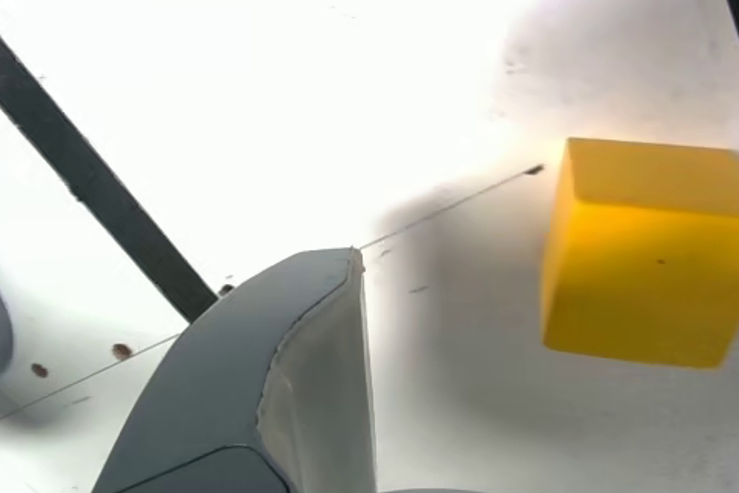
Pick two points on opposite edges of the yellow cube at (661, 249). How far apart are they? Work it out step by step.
True size ≈ 5.4 cm
Edges: (647, 361), (674, 146)
Size in pixels = √((674 − 647)² + (361 − 146)²) = 217 px
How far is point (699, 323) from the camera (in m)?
0.128
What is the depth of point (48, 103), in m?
0.188
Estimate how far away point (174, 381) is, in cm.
8.7
